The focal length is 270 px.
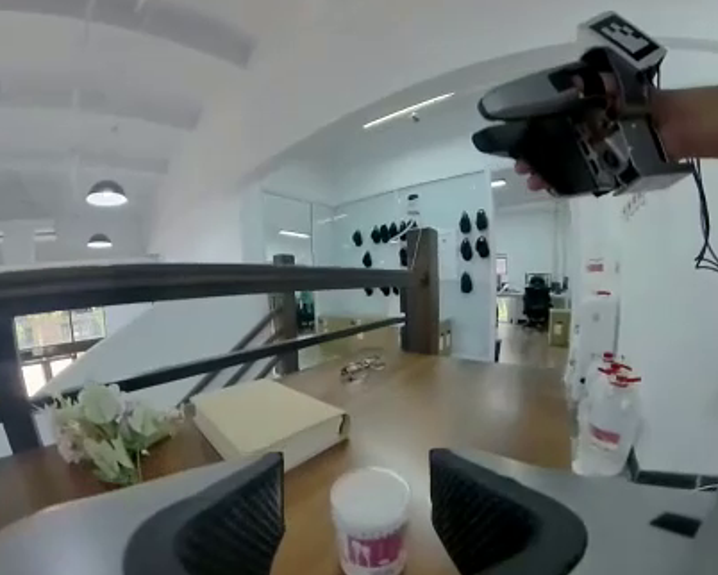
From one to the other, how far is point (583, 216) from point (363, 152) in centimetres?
305.3

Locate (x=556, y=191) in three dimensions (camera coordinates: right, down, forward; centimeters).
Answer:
(18.9, -9.7, 22.5)

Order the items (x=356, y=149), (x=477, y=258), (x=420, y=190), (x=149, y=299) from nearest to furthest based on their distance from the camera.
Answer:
(x=149, y=299)
(x=477, y=258)
(x=420, y=190)
(x=356, y=149)

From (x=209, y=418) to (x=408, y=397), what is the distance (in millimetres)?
348

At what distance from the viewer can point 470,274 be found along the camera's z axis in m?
3.141

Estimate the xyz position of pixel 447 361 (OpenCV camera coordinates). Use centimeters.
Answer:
(24.3, 20.0, 69.9)

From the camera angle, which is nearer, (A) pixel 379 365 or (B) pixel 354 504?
(B) pixel 354 504

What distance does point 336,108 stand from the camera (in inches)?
70.18

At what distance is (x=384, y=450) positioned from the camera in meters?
0.312

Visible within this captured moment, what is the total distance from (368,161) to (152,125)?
3162mm

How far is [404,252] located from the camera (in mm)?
3642

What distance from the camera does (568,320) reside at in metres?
3.475

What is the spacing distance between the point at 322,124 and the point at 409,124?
6.829 feet

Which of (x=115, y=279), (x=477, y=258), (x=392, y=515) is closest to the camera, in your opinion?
(x=392, y=515)

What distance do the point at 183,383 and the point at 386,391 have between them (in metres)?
1.741

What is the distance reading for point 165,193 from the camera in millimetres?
4283

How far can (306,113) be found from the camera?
77.86 inches

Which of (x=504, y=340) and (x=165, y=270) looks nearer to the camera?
(x=165, y=270)

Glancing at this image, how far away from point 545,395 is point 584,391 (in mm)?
1646

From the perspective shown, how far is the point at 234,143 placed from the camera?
2665mm

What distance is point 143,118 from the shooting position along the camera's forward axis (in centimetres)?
278.2

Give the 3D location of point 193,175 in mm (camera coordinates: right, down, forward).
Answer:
(-2304, -1630, 3394)
